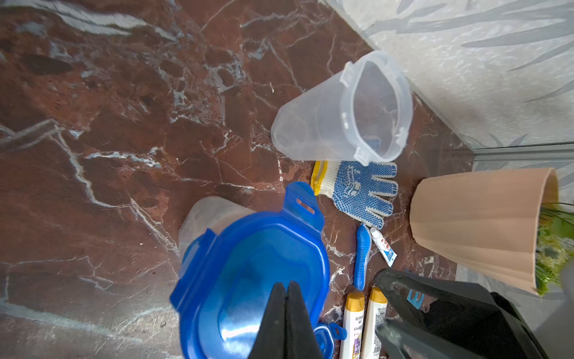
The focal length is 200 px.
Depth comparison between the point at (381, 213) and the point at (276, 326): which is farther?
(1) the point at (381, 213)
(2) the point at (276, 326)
1
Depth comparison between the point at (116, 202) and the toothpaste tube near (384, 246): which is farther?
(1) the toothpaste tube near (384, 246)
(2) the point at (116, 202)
1
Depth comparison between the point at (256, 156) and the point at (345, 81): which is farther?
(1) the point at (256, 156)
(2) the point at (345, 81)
1
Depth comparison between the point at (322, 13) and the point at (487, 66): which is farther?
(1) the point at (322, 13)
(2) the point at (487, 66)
2
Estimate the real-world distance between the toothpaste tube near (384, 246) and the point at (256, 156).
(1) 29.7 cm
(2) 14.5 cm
1
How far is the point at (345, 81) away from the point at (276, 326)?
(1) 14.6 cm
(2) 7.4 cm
1
